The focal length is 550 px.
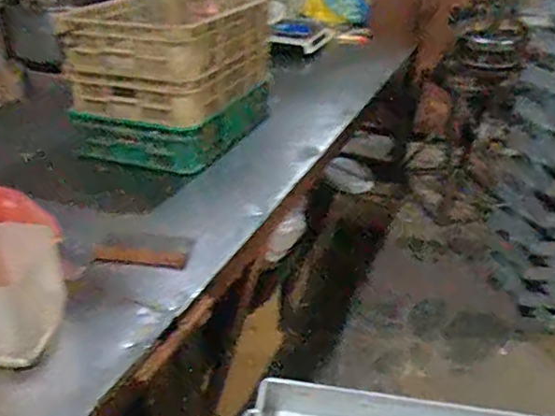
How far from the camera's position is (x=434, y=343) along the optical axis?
2294 millimetres

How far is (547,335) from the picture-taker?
2.332m

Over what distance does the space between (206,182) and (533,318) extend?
4.925 ft

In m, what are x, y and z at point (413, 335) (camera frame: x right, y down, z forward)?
(0.550, 0.514, 2.244)

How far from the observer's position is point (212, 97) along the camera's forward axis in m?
1.542

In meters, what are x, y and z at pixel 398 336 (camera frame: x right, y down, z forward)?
(0.486, 0.515, 2.228)

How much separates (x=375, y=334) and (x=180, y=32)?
1431 millimetres

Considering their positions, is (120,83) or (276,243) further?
(276,243)

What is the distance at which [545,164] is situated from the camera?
6.896 ft

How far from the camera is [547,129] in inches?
80.48

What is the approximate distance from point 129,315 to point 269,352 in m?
0.977

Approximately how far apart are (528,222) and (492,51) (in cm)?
93.5

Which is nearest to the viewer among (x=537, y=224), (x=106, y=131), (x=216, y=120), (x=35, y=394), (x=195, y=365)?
(x=35, y=394)

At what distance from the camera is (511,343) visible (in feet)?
7.675

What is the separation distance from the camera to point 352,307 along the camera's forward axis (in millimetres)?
2218

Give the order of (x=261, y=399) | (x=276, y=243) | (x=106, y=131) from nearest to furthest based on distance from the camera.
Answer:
(x=261, y=399) → (x=106, y=131) → (x=276, y=243)

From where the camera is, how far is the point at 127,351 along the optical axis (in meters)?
0.980

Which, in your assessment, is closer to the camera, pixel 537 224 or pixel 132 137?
pixel 132 137

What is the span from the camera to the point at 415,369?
2252 mm

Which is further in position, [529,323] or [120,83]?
[529,323]

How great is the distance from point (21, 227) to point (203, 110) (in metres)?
0.644

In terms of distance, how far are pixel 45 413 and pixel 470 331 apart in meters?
1.860

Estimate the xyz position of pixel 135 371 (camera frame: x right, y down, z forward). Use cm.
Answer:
(-24.6, 28.2, 94.7)
